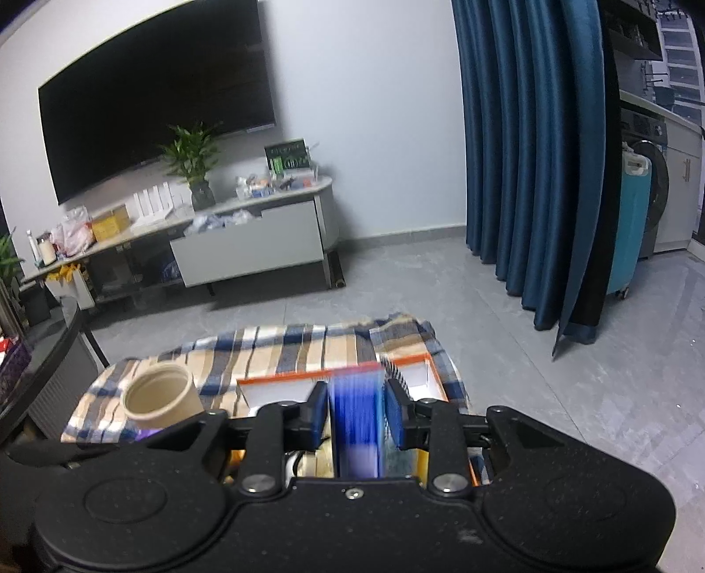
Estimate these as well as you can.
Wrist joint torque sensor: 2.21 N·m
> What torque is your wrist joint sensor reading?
2.21 N·m
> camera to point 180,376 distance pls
32 cm
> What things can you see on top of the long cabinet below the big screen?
A leafy plant in a vase, a yellow box, a white object with upright prongs, plastic bags
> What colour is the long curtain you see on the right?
The curtain is dark blue.
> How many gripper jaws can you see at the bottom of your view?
I can see two gripper jaws.
